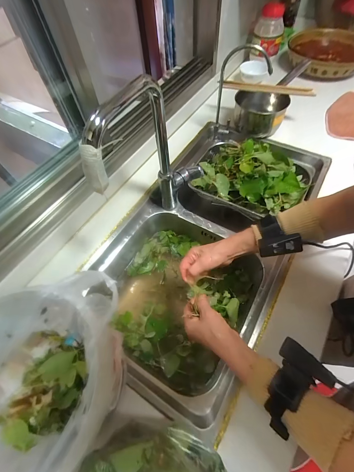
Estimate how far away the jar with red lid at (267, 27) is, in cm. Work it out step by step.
Edge pixels: (269, 1), (259, 59)
True span ≈ 22.6 cm
Span in the image = √((269 - 259)² + (59 - 1)²) = 59 px
Focal length ≈ 230 px
Depth = focal length · true span / span in the image = 230 · 22.6 / 59 = 88.1 cm
